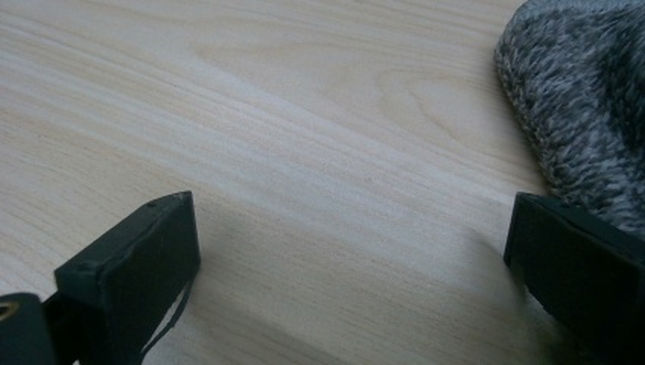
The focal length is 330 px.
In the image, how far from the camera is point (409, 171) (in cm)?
11.2

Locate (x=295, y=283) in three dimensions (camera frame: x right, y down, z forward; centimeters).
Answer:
(-0.7, 2.9, 9.5)

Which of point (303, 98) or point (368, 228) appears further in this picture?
point (303, 98)

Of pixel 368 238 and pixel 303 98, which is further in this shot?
pixel 303 98

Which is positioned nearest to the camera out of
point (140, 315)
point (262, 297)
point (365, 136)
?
point (140, 315)

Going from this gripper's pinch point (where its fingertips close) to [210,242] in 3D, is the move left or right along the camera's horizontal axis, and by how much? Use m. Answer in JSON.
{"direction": "left", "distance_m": 0.043}

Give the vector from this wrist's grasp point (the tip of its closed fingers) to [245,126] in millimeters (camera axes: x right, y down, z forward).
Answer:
(-37, -27, 8)

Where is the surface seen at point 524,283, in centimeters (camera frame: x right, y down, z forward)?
(5.9, 2.9, 9.5)

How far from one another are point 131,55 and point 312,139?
87mm

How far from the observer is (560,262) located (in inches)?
2.72

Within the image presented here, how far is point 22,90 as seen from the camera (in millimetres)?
129

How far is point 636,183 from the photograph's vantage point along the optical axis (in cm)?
9.1

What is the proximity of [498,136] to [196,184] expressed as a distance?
0.11 meters

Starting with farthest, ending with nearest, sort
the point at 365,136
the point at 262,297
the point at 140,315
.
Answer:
1. the point at 365,136
2. the point at 262,297
3. the point at 140,315

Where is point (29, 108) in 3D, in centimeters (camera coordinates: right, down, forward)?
(-11.1, -2.8, 12.5)

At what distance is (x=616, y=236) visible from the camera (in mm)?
63

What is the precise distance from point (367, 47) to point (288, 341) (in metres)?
0.12

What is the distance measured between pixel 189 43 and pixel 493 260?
0.14 m

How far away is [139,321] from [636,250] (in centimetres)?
9.2

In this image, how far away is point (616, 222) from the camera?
0.09 metres

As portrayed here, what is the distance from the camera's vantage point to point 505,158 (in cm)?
11.4

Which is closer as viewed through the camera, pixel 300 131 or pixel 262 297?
pixel 262 297

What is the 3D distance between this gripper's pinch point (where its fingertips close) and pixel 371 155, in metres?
0.02

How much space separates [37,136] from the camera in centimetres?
11.9

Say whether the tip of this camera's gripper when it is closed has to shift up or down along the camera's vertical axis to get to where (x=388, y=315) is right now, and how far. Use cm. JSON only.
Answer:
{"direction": "down", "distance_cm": 3.0}

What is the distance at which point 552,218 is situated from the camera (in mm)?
70

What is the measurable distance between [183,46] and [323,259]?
0.11 meters
